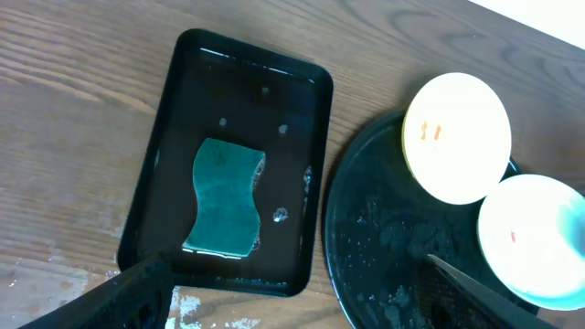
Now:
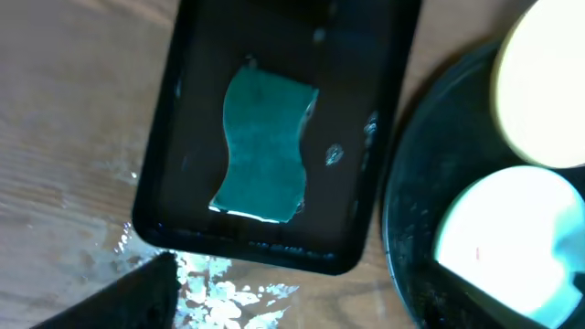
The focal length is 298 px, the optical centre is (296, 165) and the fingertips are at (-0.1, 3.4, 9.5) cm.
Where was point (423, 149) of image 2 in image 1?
[350, 194]
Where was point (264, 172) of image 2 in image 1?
[226, 216]
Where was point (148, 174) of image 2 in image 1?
[132, 222]
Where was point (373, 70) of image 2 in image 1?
[305, 137]
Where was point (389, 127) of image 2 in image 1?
[320, 177]
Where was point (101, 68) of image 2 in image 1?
[94, 144]
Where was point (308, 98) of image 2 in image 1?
[258, 157]
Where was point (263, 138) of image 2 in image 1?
[224, 190]
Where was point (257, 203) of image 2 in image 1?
[221, 241]
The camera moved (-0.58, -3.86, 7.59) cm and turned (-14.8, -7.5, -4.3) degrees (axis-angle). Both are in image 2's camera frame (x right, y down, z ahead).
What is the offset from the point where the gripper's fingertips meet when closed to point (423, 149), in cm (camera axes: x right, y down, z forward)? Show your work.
Match in image 1: (350, 194)
Lens distortion: small
Without the rotation = (350, 194) rotated by (14.8, 7.5, 4.3) degrees = (393, 122)
Shift in x = 393 - 423 = -30 px
Pixels from centre = 393 - 296 = 97 px
Depth = (focal length · move right - pixels from centre · move ahead) / shift = (298 · (-0.58) - 97 · 7.59) / (-30) = (-172.84 - 736.23) / (-30) = -909.07 / (-30) = 30.3 cm
Right of the camera = (x - centre x) · depth / focal length = (423 - 296) · 30.3 / 298 = 12.9 cm
Down from the camera = (y - centre y) · depth / focal length = (149 - 165) · 30.3 / 298 = -1.6 cm
From the fingertips = (right, down, depth) - fingertips = (12.9, -1.6, 30.3) - (-0.1, 3.4, 9.5) = (13.0, -5.0, 20.8) cm
If I closed now, would that point be between the fingertips? no
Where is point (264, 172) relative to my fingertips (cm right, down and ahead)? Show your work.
Match in image 1: (226, 216)
Lens distortion: small
Without the rotation = (226, 216) rotated by (14.8, 7.5, 4.3) degrees = (266, 134)
Shift in y = 134 - 172 = -38 px
Pixels from centre = 134 - 165 = -31 px
Depth = (focal length · move down - pixels from centre · move ahead) / shift = (298 · (-3.86) - (-31) · 7.59) / (-38) = (-1150.28 - (-235.29)) / (-38) = -914.99 / (-38) = 24.1 cm
Right of the camera = (x - centre x) · depth / focal length = (264 - 296) · 24.1 / 298 = -2.6 cm
Down from the camera = (y - centre y) · depth / focal length = (172 - 165) · 24.1 / 298 = 0.6 cm
From the fingertips = (right, down, depth) - fingertips = (-2.6, 0.6, 24.1) - (-0.1, 3.4, 9.5) = (-2.5, -2.8, 14.6) cm
If I closed now, would that point be between the fingertips? no
